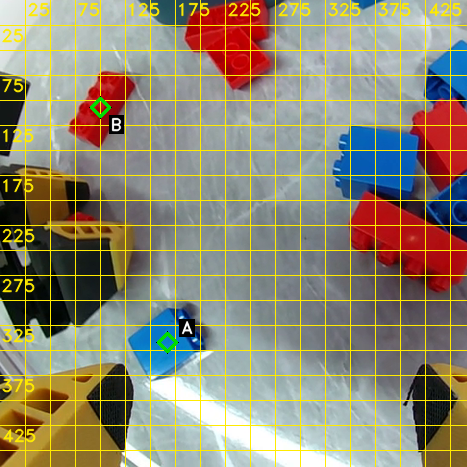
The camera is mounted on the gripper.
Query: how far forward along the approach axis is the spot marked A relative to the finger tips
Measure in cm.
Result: To be level with the spot marked A, the gripper must still advance 8.1cm.
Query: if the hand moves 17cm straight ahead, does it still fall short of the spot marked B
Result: yes
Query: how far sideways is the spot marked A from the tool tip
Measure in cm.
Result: Taken left-right from the claw, the spot marked A is located 6.1cm to the left.
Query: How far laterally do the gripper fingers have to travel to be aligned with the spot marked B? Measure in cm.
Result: Centering the tool tip on the spot marked B calls for a sideways translation of 13.9cm to the left.
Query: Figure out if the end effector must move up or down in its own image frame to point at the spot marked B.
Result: In the gripper's camera frame, the direction toward the spot marked B is up.
